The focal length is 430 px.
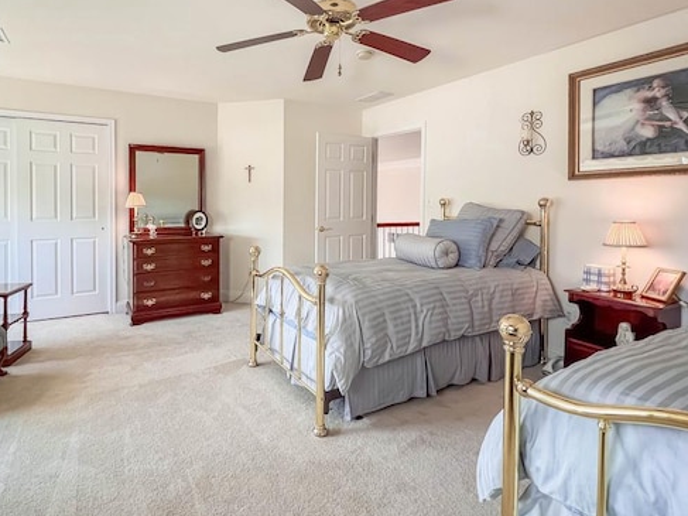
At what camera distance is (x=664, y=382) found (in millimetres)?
1318

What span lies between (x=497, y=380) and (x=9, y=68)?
501 centimetres

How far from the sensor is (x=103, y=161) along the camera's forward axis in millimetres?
4495

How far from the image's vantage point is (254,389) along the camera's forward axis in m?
2.89

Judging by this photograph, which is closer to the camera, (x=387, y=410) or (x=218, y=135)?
(x=387, y=410)

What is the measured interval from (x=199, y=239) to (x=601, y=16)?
3.94 meters

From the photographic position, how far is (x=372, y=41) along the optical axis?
8.61 ft

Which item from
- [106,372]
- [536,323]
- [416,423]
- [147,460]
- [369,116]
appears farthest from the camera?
[369,116]

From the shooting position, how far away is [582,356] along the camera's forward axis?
322cm

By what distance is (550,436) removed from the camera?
4.39 feet

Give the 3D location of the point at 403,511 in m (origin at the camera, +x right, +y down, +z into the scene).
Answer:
(0.23, 1.01, 1.82)

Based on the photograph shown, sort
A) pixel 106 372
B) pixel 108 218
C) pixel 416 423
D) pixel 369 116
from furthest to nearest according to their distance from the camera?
pixel 369 116 > pixel 108 218 > pixel 106 372 > pixel 416 423

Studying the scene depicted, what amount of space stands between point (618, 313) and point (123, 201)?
186 inches

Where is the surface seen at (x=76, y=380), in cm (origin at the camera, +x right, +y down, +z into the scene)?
(-186, 85, 287)

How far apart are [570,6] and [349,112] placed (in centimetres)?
310

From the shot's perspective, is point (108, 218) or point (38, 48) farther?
point (108, 218)

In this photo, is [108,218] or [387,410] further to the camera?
[108,218]

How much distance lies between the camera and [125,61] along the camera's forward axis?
140 inches

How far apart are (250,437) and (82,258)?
3.39m

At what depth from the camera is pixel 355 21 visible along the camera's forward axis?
239cm

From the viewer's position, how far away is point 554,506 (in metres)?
1.40

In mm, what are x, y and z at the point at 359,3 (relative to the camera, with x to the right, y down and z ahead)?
(91, -1586, 2605)

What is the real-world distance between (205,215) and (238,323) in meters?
1.42
